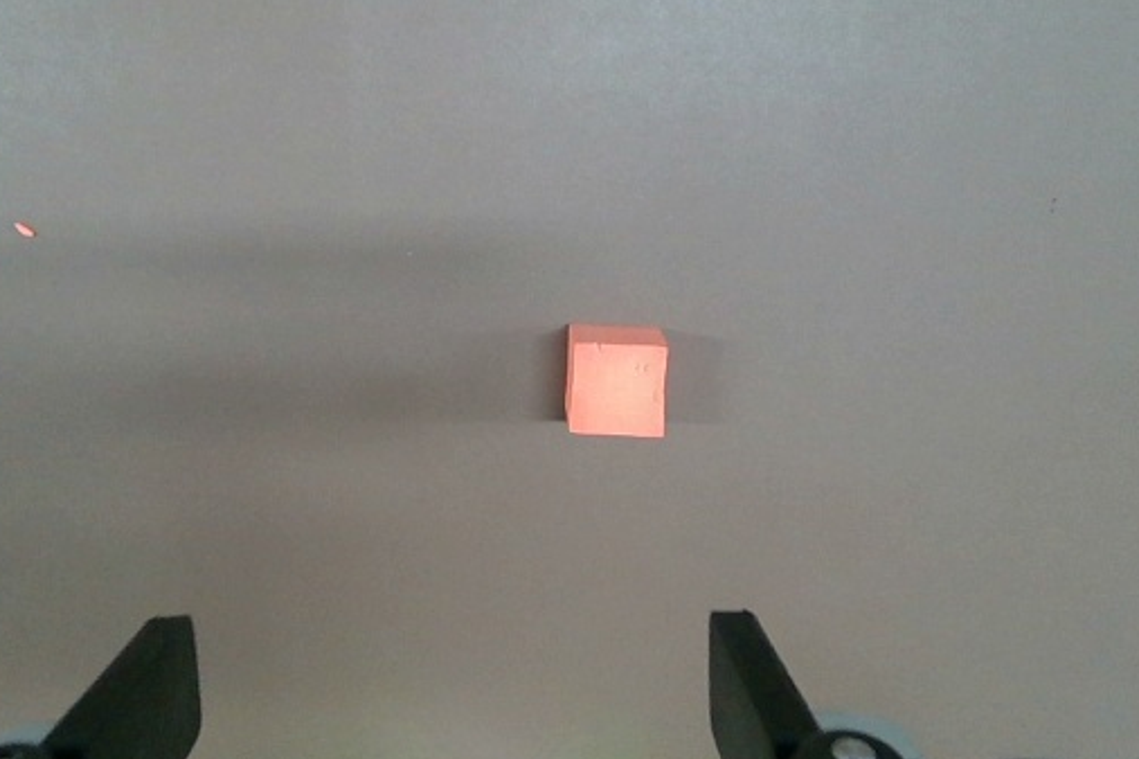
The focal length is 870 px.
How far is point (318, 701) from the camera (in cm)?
68.0
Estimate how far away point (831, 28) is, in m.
0.552
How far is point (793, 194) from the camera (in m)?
0.577
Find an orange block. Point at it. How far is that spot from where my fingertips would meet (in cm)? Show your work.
Where the fingertips would meet: pixel (454, 627), depth ≈ 16.4 cm
Orange block: pixel (613, 361), depth ≈ 54.8 cm
Forward = object depth − fingertip depth = 54.8 − 16.4 = 38.4 cm
Right of the fingertips ≈ 7.4 cm
Down from the fingertips ≈ -2.7 cm
Total distance = √(forward² + right² + down²) = √(38.4² + 7.4² + (-2.7)²) = 39.2 cm
